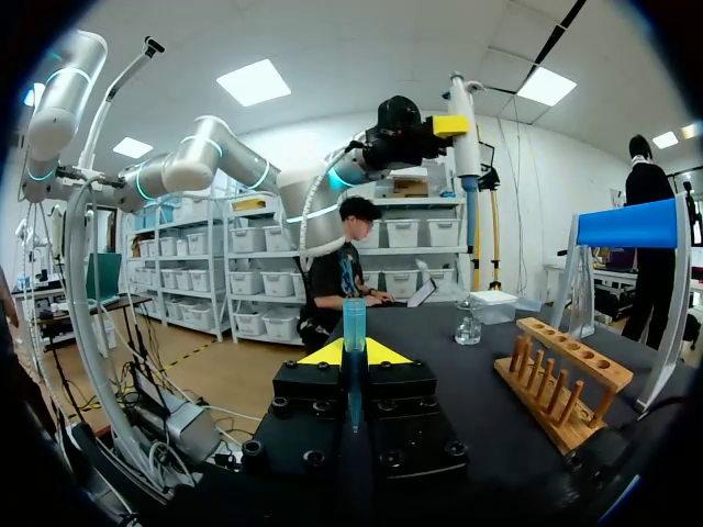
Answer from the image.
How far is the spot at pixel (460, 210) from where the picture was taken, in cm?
About 208.2 centimetres from the camera.
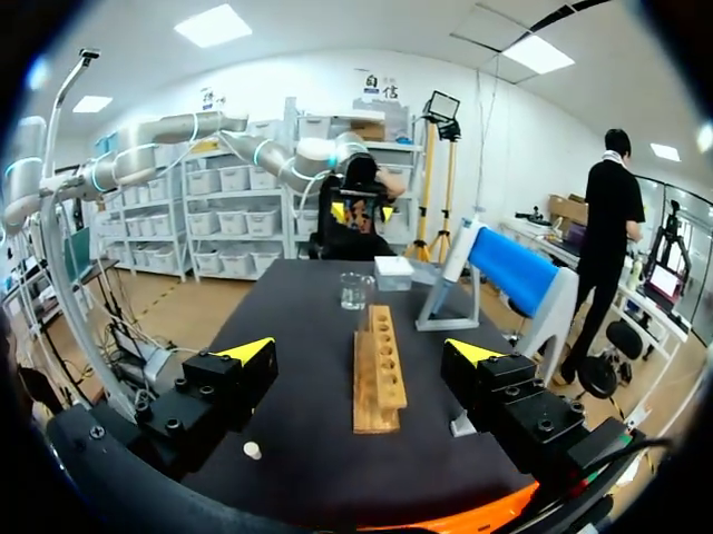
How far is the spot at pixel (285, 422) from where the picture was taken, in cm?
About 28.5 centimetres from the camera.
